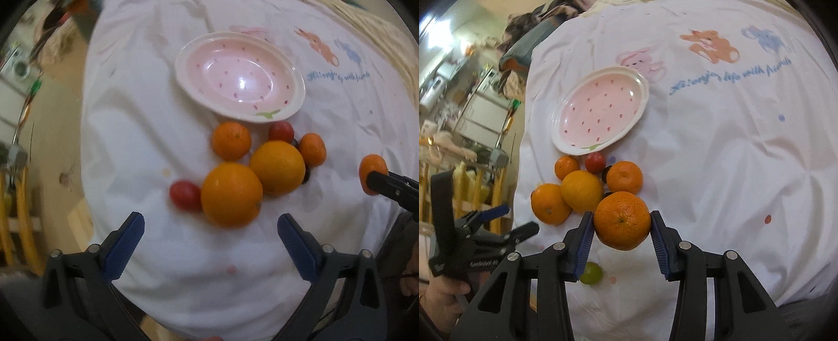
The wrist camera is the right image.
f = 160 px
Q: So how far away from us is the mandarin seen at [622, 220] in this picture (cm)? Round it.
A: 10 centimetres
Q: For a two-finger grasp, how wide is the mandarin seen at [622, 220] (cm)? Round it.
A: 4 centimetres
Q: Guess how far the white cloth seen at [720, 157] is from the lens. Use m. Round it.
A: 0.16 metres
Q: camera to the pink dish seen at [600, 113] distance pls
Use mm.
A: 286 millimetres
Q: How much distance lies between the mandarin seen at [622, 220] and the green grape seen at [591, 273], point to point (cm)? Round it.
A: 13 centimetres
